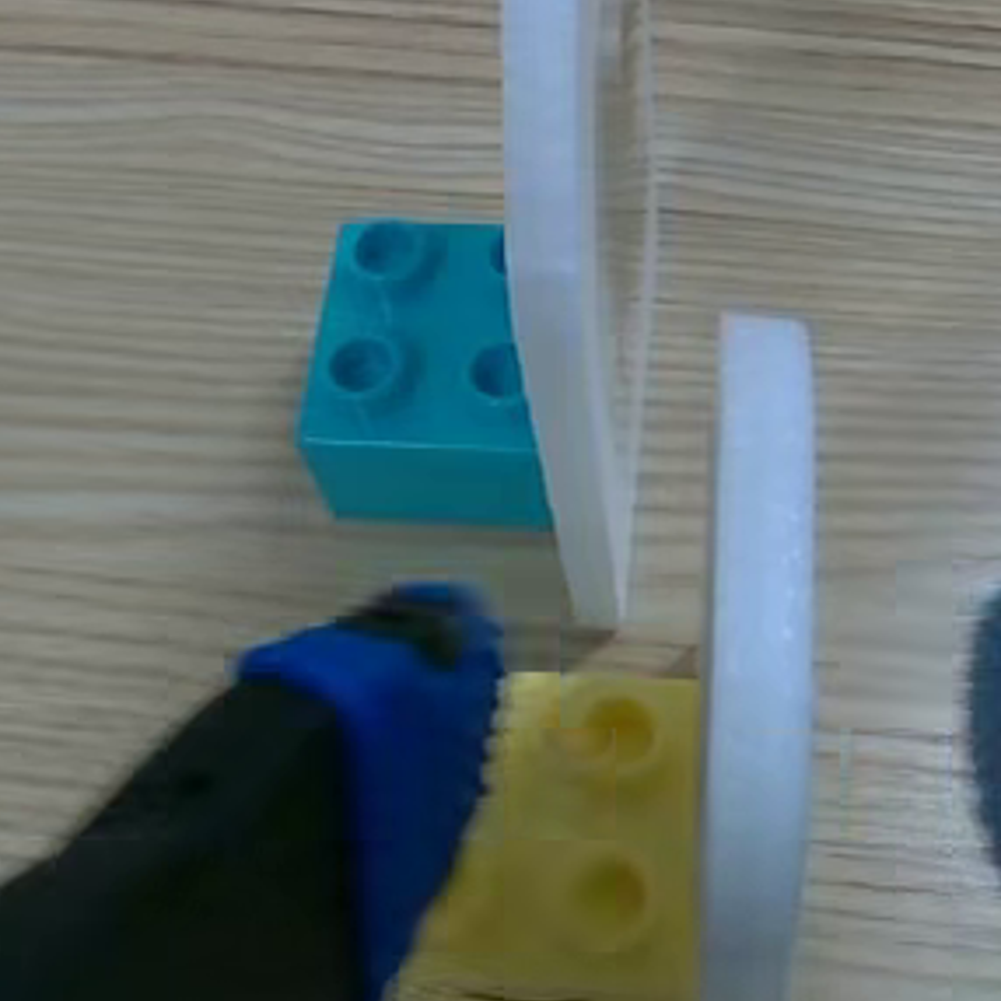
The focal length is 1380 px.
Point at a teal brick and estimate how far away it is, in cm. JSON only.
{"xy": [418, 379], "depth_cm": 15.6}
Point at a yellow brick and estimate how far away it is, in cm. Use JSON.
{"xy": [582, 852], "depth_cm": 13.0}
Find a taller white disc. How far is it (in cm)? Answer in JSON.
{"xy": [575, 141], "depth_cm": 10.1}
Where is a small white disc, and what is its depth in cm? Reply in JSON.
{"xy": [754, 740], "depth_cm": 9.2}
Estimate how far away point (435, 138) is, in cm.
20.1
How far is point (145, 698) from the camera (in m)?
0.16
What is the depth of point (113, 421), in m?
0.18
